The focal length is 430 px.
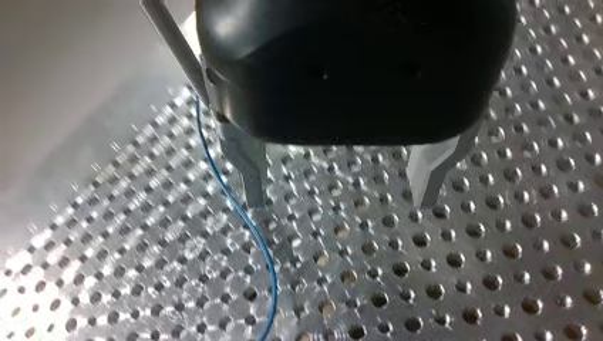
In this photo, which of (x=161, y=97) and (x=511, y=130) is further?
(x=161, y=97)

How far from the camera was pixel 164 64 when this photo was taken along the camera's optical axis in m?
0.358

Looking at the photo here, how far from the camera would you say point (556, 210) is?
227 millimetres

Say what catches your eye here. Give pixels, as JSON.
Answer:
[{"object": "black housing", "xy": [356, 64]}]

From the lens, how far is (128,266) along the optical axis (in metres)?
0.272

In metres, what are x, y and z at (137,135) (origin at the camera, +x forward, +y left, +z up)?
(0.326, 0.127, 0.036)

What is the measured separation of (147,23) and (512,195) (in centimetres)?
34.2

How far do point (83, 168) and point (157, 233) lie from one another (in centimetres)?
9.3

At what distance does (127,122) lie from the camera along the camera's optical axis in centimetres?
33.5

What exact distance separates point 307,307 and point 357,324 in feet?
0.092

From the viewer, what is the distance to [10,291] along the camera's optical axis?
284 mm

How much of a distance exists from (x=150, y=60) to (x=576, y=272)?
1.110 ft

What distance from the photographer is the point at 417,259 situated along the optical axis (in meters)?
0.231

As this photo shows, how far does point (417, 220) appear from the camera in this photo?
0.245 meters

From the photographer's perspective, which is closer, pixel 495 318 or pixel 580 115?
pixel 495 318

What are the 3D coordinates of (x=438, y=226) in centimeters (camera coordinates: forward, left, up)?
(23.7, -7.2, -2.3)

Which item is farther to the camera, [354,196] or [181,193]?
[181,193]

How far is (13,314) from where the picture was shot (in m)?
0.274
